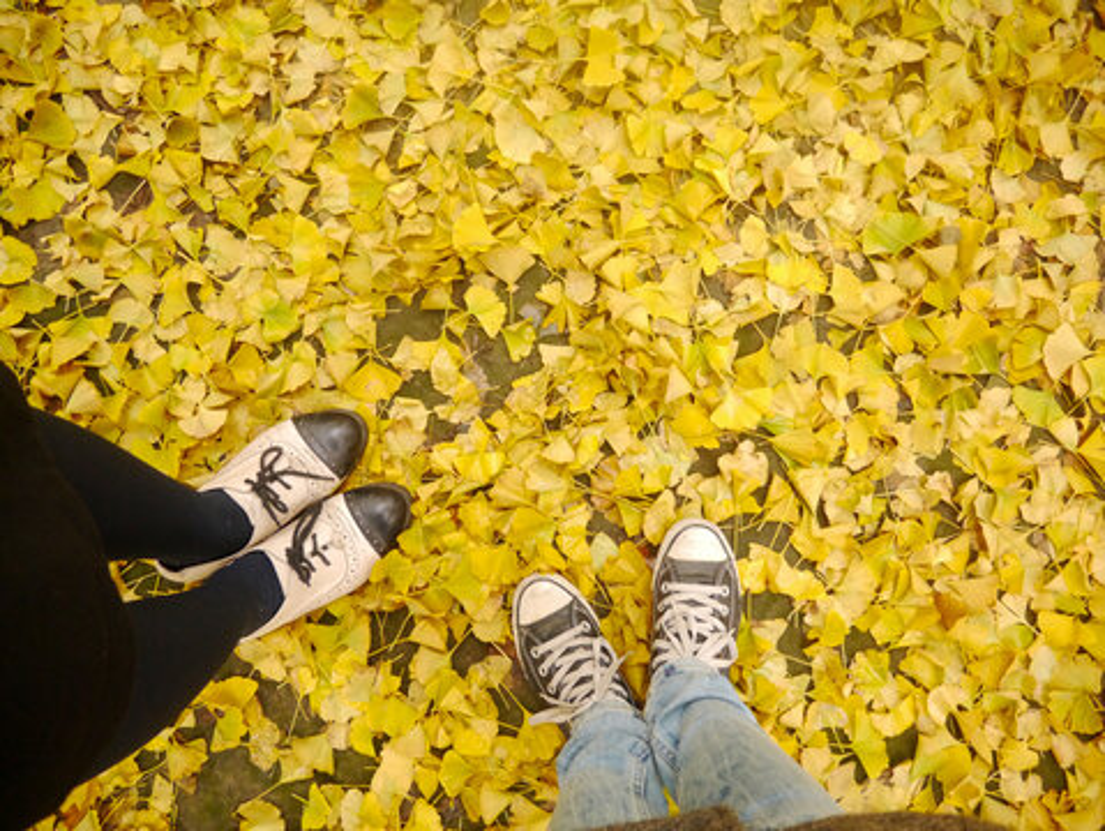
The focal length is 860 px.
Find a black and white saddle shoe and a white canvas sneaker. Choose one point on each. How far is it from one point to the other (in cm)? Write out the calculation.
Black and white saddle shoe: at (284, 476), depth ≈ 88.2 cm
White canvas sneaker: at (695, 596), depth ≈ 86.1 cm
Gap in the image plane ≈ 43.5 cm
Depth gap = 88.2 − 86.1 = 2.1 cm
Total distance = √(gap in the image plane² + depth gap²) = √(43.5² + 2.1²) = 43.6 cm
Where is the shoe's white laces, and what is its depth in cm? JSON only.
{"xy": [575, 672], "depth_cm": 85.8}
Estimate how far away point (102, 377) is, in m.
0.903
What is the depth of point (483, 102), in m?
0.943
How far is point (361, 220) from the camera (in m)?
0.927
